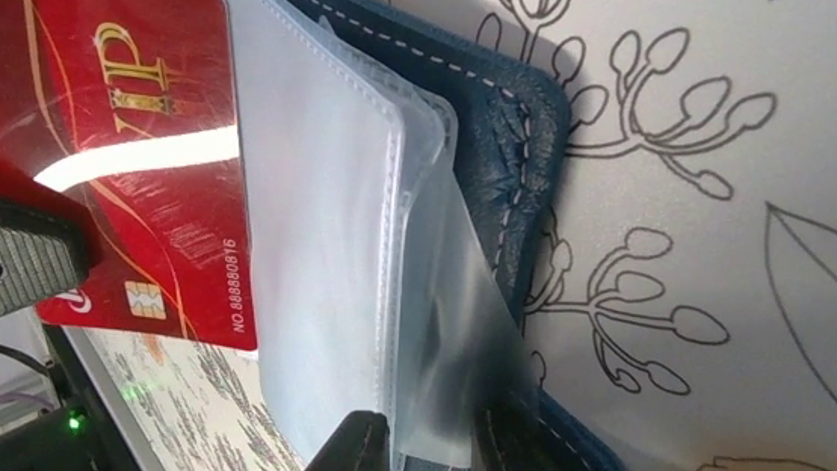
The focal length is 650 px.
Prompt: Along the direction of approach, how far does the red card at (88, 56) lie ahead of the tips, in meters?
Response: 0.042 m forward.

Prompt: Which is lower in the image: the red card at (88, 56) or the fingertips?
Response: In the image, the fingertips appear lower than the red card at (88, 56).

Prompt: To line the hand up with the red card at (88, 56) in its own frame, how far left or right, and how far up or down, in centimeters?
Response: Move 6.4 cm to the left and 4.7 cm up.

